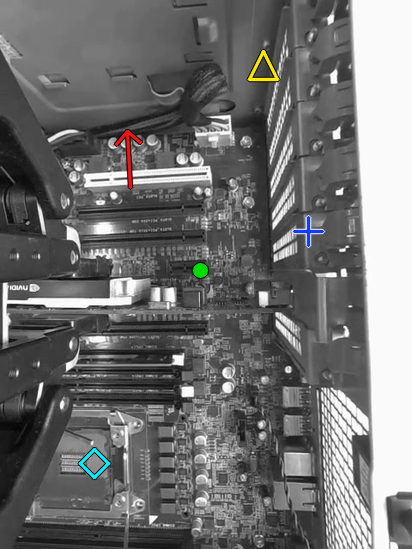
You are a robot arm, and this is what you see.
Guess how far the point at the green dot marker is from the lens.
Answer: As far as I can tell, the point at the green dot marker is 223 mm from the camera.
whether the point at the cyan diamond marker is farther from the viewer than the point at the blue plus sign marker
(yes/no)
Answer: Yes.
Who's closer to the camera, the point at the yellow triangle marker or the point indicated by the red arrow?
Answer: Between the point at the yellow triangle marker and the point indicated by the red arrow, the one closer to the camera is the point at the yellow triangle marker.
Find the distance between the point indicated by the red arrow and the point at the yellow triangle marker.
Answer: Going straight from the point indicated by the red arrow to the point at the yellow triangle marker covers 102 mm.
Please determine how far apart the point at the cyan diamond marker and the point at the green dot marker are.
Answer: As the crow flies, the point at the cyan diamond marker to the point at the green dot marker is 155 mm.
